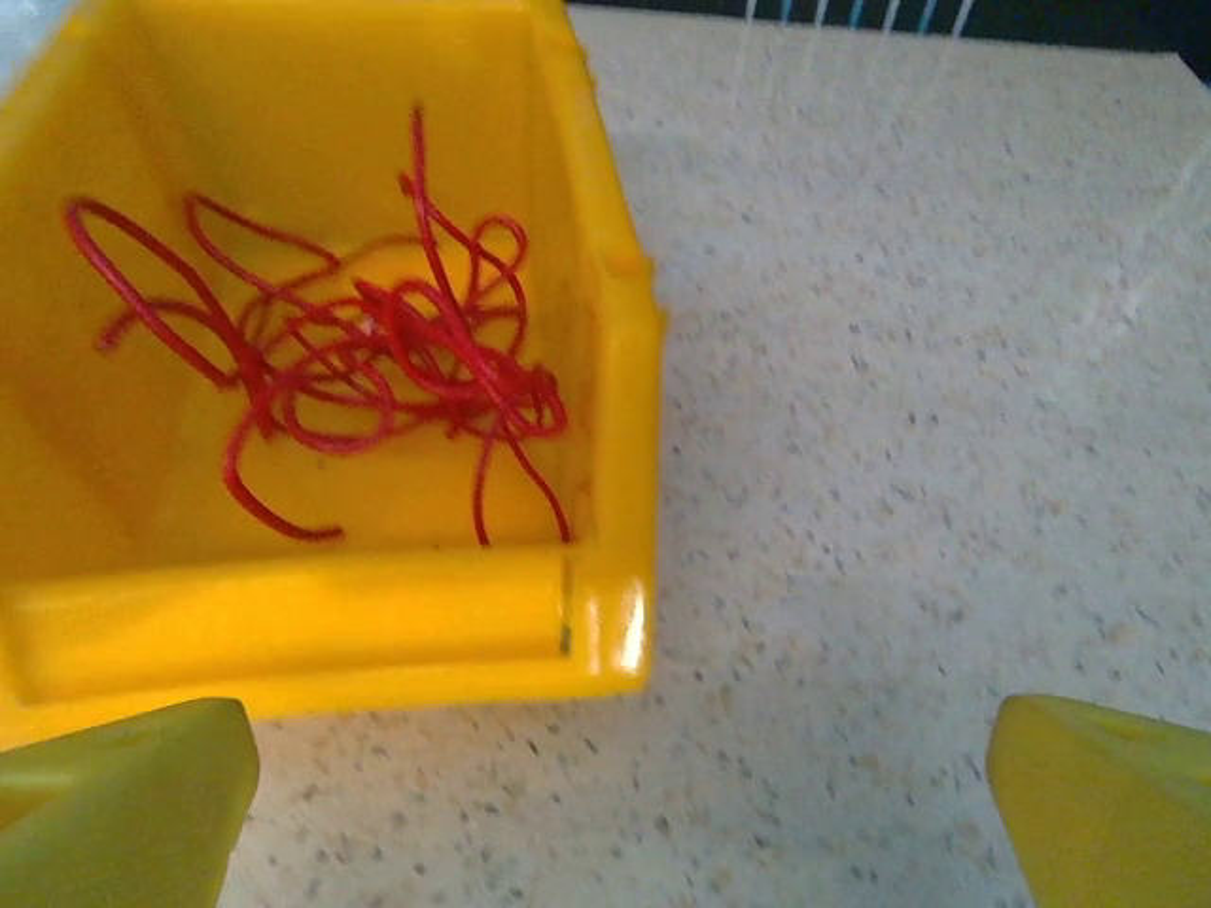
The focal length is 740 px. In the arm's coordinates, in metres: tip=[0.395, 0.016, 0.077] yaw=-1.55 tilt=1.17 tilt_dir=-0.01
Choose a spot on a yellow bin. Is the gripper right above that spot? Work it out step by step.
Yellow bin: at (148, 596)
Spot straight below the gripper: (596, 859)
Error right in the picture ~ -0.074 m
Error up in the picture ~ 0.026 m
Picture right, in the arm's axes = (cos(yaw), sin(yaw)) = (cos(-1.55), sin(-1.55)) = (0.021, -1.000)
Picture up, in the arm's axes = (-sin(yaw), cos(yaw)) = (1.000, 0.021)
Move = error right * picture right + error up * picture up = -0.074 * (0.021, -1.000) + 0.026 * (1.000, 0.021) = (0.024, 0.075) m
Goal = tip + move = (0.395, 0.016) + (0.024, 0.075) = (0.419, 0.091) m
Length of the move = sqrt(0.024**2 + 0.075**2) = 0.079 m
Lined up (within 0.02 m)? 0.079 >= 0.02, so no
